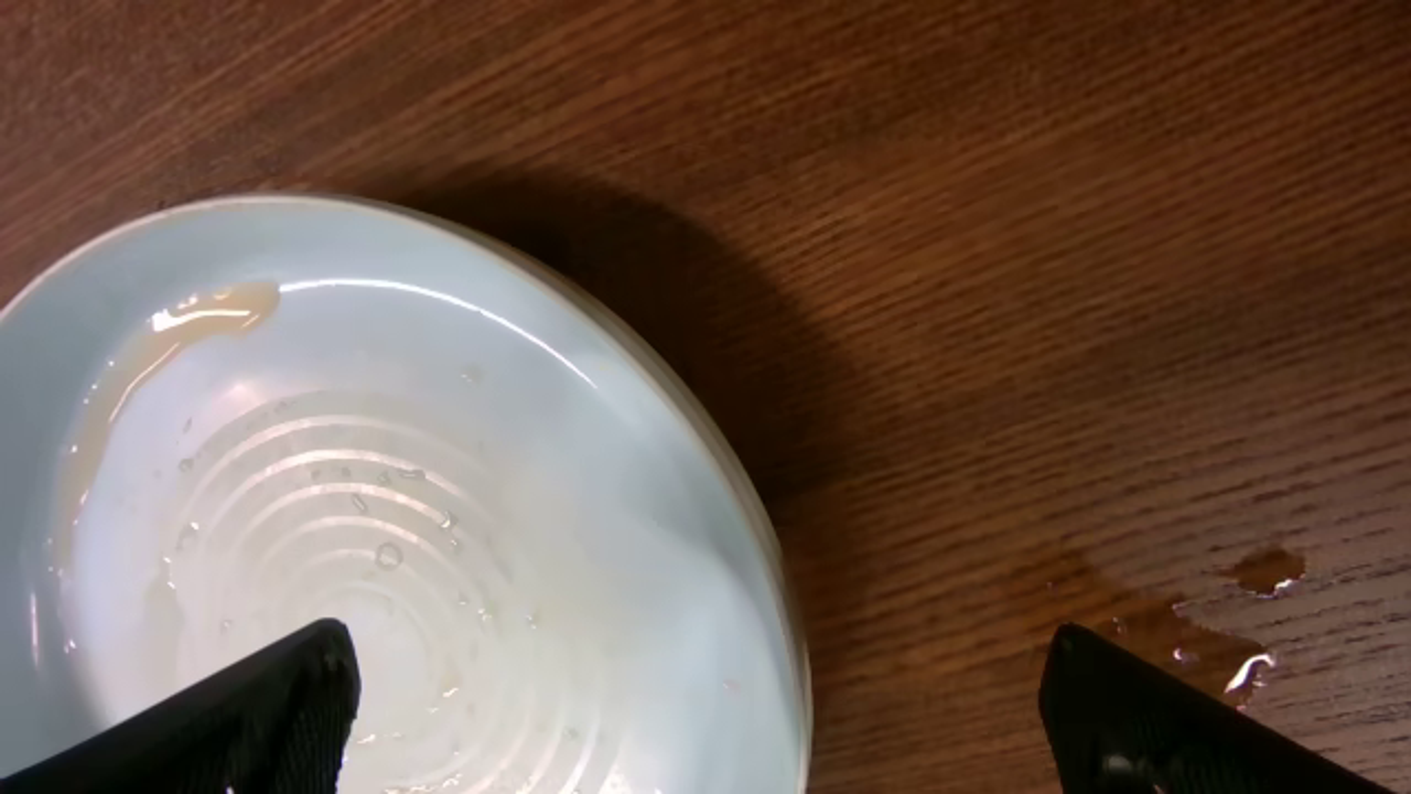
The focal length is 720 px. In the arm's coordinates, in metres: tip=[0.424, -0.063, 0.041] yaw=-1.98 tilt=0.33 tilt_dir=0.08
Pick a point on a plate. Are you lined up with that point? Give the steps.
Plate: pixel (340, 426)
Going straight down, the gripper lands at: (727, 570)
Offset right in the picture ≈ -0.083 m
Offset up in the picture ≈ 0.020 m
Picture right, in the arm's axes = (cos(yaw), sin(yaw)) = (cos(-1.98), sin(-1.98)) = (-0.398, -0.917)
Picture up, in the arm's axes = (-sin(yaw), cos(yaw)) = (0.917, -0.398)
Move = offset right · picture right + offset up · picture up = -0.083 · (-0.398, -0.917) + 0.020 · (0.917, -0.398) = (0.051, 0.068) m
Target = tip + move = (0.424, -0.063) + (0.051, 0.068) = (0.475, 0.005) m
Distance to move = √(0.051² + 0.068²) = 0.085 m
Lined up (within 0.02 m)? 0.085 ≥ 0.02, so no
